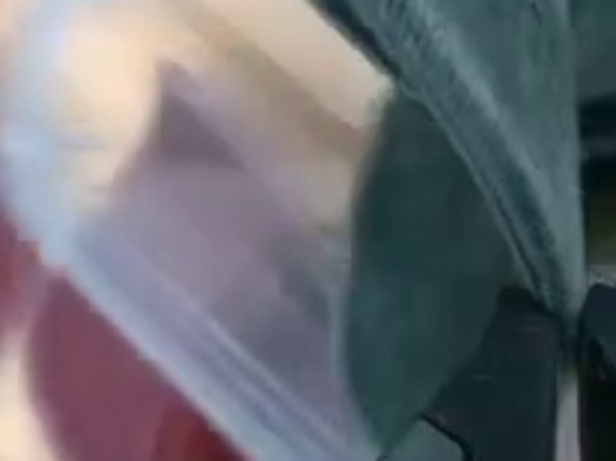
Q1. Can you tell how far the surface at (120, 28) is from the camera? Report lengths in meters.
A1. 0.414 meters.

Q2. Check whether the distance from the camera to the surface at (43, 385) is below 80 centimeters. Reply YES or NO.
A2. YES.

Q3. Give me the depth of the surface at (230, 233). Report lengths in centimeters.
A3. 37.3 centimeters.

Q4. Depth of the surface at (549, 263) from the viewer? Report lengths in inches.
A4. 3.9 inches.

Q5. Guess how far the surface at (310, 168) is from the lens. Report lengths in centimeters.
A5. 36.2 centimeters.

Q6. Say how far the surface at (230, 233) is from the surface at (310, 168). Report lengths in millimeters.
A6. 40 millimeters.

